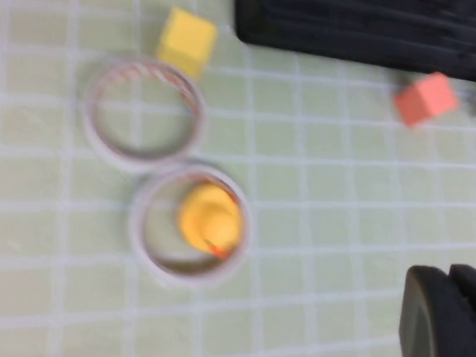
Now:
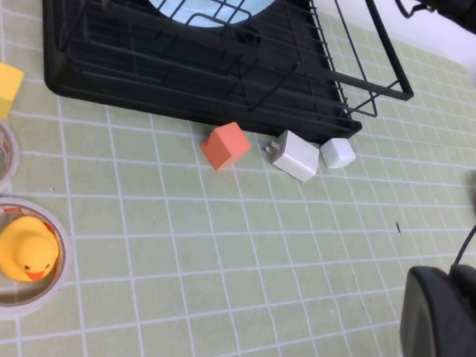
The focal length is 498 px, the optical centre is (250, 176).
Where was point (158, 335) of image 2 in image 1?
[331, 311]
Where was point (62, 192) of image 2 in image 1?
[245, 157]
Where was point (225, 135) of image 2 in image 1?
[426, 89]
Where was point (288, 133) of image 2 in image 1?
out of view
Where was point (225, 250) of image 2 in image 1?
[408, 225]
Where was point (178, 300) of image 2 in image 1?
[354, 277]
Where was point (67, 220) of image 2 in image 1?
[250, 186]
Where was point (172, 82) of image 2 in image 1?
[371, 24]
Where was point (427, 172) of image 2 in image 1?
out of view
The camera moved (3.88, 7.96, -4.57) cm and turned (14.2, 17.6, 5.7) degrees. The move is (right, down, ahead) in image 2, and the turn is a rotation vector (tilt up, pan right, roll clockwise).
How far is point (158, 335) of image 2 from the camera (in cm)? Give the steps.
In image 1: (331, 311)
Lens distortion: small
With the camera's turn undone = (331, 311) rotated by (-14.2, -17.6, -5.7) degrees = (198, 453)
Disparity in y = 453 − 335 = 118 px
Pixels from centre = 453 − 176 = 277 px
Depth = (focal length × move down − pixels from centre × move ahead) / disparity = (498 × 7.96 − 277 × (-4.57)) / 118 = (3964.08 − (-1265.89)) / 118 = 5229.97 / 118 = 44.3 cm
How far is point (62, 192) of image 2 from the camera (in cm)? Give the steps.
In image 1: (245, 157)
Lens distortion: small
With the camera's turn undone = (245, 157) rotated by (-14.2, -17.6, -5.7) degrees = (88, 294)
Disparity in y = 294 − 192 = 102 px
Pixels from centre = 294 − 176 = 118 px
Depth = (focal length × move down − pixels from centre × move ahead) / disparity = (498 × 7.96 − 118 × (-4.57)) / 102 = (3964.08 − (-539.26)) / 102 = 4503.34 / 102 = 44.2 cm
